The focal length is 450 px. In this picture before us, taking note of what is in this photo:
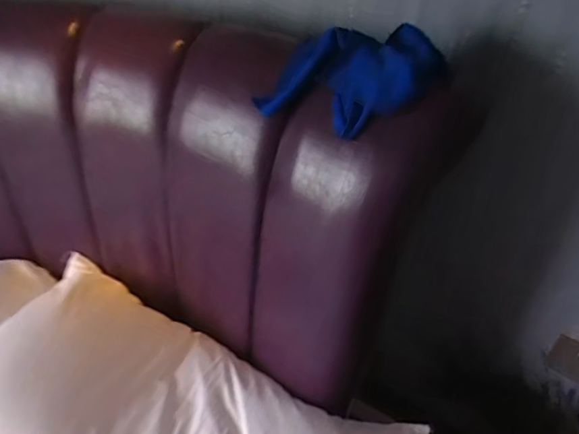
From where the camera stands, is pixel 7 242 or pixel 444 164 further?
pixel 7 242

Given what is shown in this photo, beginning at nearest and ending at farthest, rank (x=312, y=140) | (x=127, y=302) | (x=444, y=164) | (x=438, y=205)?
(x=312, y=140), (x=444, y=164), (x=438, y=205), (x=127, y=302)

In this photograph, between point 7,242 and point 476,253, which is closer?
point 476,253

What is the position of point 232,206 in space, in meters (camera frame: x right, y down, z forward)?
(-0.092, -0.017, 0.725)

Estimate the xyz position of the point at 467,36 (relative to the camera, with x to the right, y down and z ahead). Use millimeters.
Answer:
(261, -265, 659)

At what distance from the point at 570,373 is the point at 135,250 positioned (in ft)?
2.777

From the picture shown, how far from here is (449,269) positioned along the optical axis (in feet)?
2.929

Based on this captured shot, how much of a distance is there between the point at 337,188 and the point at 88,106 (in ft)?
1.444

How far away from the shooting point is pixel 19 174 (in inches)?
33.75

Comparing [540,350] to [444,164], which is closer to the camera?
[444,164]

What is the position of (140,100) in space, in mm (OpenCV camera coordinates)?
(-224, -177, 677)

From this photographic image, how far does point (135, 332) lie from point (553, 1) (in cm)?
81.6

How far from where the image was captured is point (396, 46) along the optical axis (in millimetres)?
578

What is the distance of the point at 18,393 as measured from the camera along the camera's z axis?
2.139 feet

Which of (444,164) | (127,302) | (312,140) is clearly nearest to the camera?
(312,140)

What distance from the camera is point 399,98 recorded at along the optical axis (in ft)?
1.813

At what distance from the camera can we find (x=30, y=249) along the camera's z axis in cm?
96.7

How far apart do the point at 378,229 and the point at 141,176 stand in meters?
0.430

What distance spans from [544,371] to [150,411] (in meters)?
0.741

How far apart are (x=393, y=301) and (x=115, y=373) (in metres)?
0.567

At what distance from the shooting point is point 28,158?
83.0cm

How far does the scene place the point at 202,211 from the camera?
0.749m

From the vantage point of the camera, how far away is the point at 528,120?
2.193 ft
